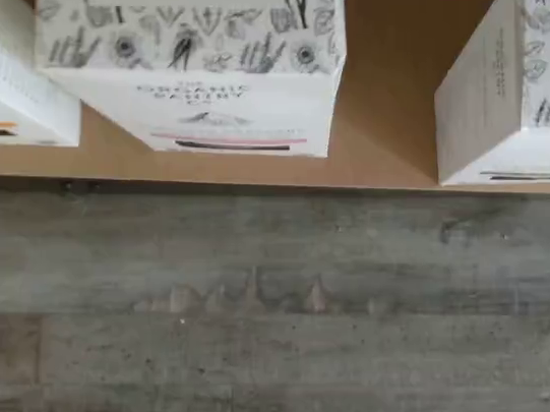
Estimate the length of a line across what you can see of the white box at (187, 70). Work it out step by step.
True size ≈ 11.9 cm
Edge pixels: (44, 70), (342, 70)
Size in the image = 342 - 44 = 298 px
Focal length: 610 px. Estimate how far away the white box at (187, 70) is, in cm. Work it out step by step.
Distance = focal length * true size / size in the image = 610 * 11.9 / 298 = 24.4 cm
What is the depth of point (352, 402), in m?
0.484
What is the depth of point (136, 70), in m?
0.244
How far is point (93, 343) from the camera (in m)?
0.481
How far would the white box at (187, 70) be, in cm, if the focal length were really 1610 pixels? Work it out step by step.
Distance = focal length * true size / size in the image = 1610 * 11.9 / 298 = 64.3 cm
